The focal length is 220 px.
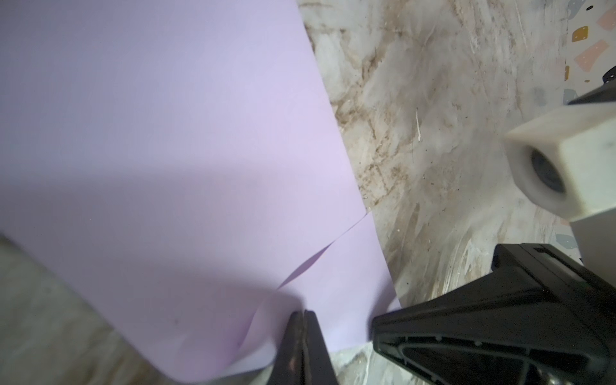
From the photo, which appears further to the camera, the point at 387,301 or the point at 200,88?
the point at 387,301

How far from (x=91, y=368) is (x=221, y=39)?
10.0 cm

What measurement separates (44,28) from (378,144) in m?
0.12

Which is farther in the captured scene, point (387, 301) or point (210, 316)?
point (387, 301)

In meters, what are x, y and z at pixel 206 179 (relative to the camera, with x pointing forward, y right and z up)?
(0.073, -0.033, 0.007)

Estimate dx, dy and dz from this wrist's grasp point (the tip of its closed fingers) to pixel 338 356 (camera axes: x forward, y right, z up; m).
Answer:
(0.019, 0.019, -0.024)

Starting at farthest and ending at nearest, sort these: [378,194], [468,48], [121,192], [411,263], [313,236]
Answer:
[468,48] → [411,263] → [378,194] → [313,236] → [121,192]

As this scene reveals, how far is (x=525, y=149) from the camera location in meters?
0.08

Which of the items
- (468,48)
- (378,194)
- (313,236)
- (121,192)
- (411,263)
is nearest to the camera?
(121,192)

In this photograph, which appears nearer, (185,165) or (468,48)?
(185,165)

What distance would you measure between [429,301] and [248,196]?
0.354 ft

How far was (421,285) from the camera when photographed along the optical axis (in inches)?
6.09

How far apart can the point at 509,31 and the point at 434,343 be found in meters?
0.29

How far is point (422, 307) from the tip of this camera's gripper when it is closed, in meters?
0.07

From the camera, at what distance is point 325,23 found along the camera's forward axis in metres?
0.10

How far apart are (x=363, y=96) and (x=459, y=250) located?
0.16 m

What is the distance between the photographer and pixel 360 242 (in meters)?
0.12

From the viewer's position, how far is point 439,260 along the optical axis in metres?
0.17

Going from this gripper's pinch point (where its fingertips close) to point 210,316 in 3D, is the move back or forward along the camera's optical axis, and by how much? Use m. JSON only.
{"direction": "back", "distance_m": 0.017}

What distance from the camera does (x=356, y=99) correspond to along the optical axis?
109 millimetres

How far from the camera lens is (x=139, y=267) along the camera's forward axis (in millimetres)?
65

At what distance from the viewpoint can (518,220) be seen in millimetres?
282

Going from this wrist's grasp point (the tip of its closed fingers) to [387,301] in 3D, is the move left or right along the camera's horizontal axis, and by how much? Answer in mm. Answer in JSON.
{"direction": "right", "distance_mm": 52}

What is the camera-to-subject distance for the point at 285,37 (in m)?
0.09

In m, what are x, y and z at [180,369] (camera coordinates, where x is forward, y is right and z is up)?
(0.072, -0.041, -0.052)

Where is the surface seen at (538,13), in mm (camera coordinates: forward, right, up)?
(270, 291, 220)

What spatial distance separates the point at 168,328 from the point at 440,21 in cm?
22.1
